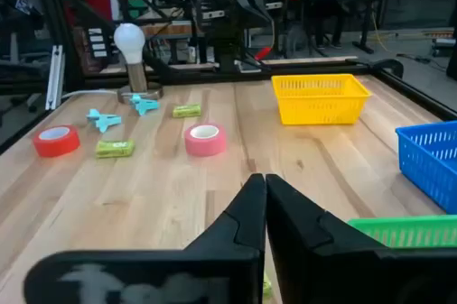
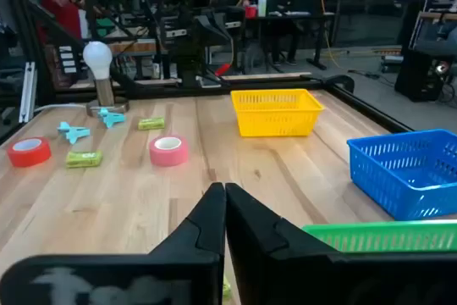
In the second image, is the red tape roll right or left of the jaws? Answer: left
